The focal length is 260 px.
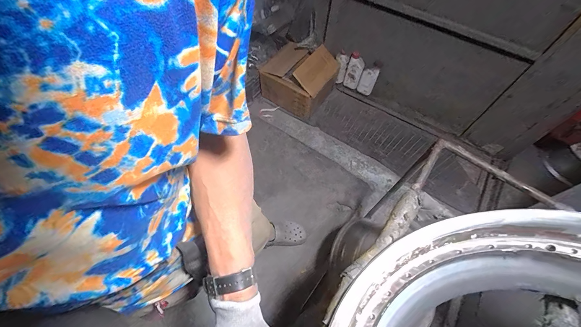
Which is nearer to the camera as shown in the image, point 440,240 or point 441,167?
point 440,240

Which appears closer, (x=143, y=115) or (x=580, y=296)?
(x=143, y=115)

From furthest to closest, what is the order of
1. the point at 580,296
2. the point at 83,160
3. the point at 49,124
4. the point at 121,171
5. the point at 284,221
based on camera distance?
1. the point at 284,221
2. the point at 580,296
3. the point at 121,171
4. the point at 83,160
5. the point at 49,124

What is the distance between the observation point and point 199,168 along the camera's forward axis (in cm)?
32.8

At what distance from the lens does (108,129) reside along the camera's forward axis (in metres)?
0.159

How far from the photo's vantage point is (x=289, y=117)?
5.430 feet

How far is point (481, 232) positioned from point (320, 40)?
1.409 m

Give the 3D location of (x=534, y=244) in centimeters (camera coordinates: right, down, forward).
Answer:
(38.6, 12.8, 41.7)

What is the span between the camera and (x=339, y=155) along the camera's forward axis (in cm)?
155.8

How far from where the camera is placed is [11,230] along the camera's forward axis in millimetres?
171

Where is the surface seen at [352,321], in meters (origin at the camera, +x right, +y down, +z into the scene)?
(0.105, 0.269, 0.448)

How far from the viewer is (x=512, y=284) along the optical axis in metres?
0.481

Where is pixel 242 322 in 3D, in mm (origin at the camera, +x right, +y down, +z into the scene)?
(-57, 189, 313)

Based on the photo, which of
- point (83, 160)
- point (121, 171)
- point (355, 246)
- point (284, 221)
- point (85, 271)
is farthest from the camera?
point (284, 221)

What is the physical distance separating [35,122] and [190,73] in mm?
89

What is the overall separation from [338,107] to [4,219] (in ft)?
5.751

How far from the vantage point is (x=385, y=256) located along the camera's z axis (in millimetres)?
486

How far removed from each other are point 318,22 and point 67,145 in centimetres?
160.3

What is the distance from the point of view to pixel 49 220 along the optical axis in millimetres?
187

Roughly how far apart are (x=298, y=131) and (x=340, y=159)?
0.312m

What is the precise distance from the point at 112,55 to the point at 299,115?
5.050ft

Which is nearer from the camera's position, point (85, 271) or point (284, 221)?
point (85, 271)

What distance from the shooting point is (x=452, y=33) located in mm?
1263
